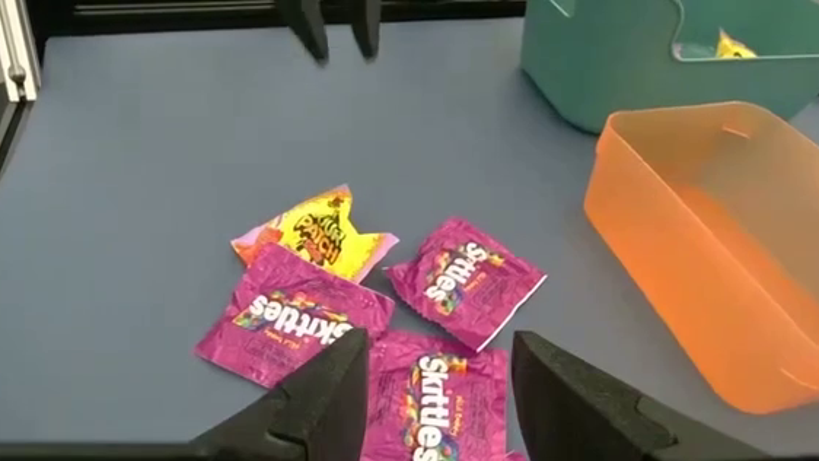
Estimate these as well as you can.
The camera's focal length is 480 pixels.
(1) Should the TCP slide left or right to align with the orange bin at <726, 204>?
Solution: Right, as far as I can tell.
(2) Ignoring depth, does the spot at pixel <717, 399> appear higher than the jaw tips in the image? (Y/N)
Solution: N.
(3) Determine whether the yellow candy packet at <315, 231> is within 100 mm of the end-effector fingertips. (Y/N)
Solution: N.
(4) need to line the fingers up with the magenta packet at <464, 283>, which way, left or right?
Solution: Right, no doubt.
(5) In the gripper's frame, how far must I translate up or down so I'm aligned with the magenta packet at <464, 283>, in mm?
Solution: For the arm to point straight at the magenta packet at <464, 283>, its up/down shift in the gripper's frame is 50 mm down.
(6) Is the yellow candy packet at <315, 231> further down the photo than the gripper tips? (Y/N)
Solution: N.
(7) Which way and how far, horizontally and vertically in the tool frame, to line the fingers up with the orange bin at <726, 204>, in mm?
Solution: The sideways and vertical offset from the gripper's axis to the orange bin at <726, 204> is 224 mm to the right and 23 mm down.
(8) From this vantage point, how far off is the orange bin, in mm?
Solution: Close to 339 mm.
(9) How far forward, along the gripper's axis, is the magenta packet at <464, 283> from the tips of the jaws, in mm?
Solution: 155 mm.
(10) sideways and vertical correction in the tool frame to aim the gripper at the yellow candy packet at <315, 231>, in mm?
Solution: Go 61 mm to the left and 23 mm down.
